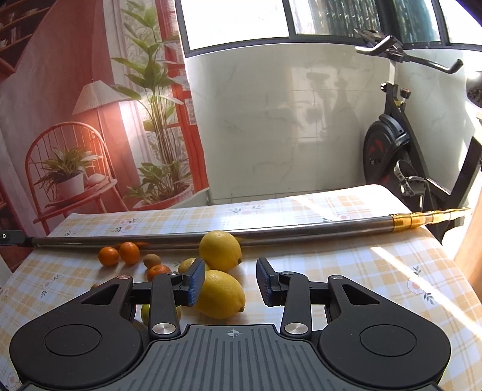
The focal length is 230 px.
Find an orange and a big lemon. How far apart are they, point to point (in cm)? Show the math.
Orange: at (129, 251), depth: about 34.7 cm
Big lemon: at (220, 250), depth: about 29.6 cm
Gap across the image: about 15.6 cm
Depth gap = 34.7 - 29.6 = 5.1 cm
Total distance = sqrt(gap across the image^2 + depth gap^2) = sqrt(15.6^2 + 5.1^2) = 16.4 cm
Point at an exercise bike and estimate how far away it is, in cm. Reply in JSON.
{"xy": [399, 151], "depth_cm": 78.4}
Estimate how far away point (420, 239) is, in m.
0.28
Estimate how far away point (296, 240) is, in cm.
33.4
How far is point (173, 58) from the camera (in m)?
0.92
